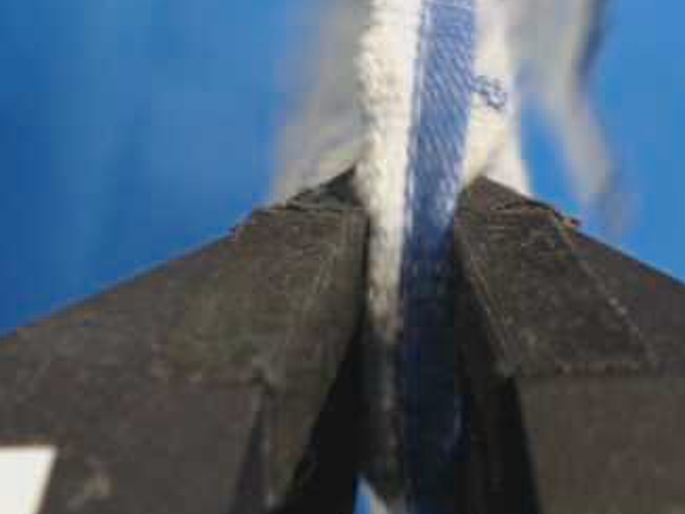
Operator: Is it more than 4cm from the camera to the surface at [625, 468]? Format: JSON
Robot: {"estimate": true}
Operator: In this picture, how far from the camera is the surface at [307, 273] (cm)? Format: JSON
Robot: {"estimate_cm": 11}
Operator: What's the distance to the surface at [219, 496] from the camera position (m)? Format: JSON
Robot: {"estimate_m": 0.08}
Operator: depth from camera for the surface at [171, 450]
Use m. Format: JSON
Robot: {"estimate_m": 0.08}
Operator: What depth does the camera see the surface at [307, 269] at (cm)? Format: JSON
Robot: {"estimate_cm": 11}
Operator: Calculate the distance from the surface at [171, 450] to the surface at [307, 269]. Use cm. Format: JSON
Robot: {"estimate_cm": 3}
